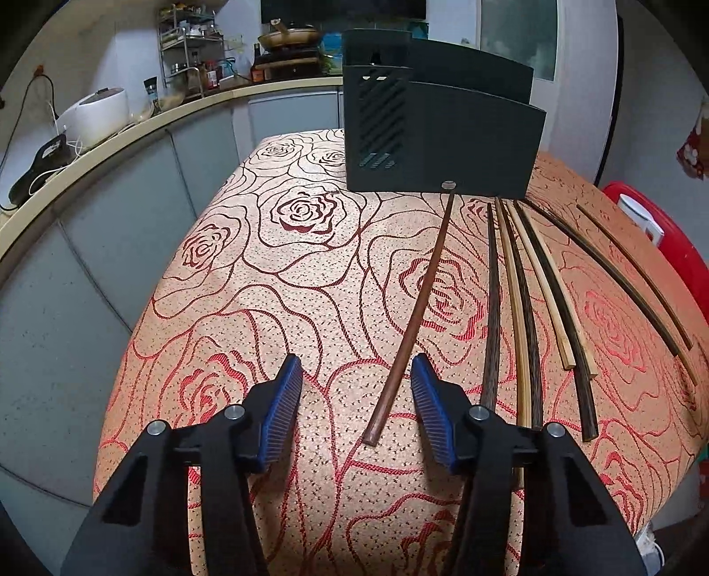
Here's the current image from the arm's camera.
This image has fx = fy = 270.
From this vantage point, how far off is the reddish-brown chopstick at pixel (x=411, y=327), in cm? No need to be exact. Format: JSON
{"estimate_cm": 15}
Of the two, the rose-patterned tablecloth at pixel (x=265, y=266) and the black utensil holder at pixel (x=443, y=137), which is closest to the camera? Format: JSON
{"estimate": "rose-patterned tablecloth"}
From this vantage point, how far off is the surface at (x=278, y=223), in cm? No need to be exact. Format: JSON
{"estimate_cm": 22}
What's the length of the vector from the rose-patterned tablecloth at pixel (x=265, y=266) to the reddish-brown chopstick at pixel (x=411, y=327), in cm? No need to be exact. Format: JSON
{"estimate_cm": 11}
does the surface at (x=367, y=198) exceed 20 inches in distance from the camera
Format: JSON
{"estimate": false}
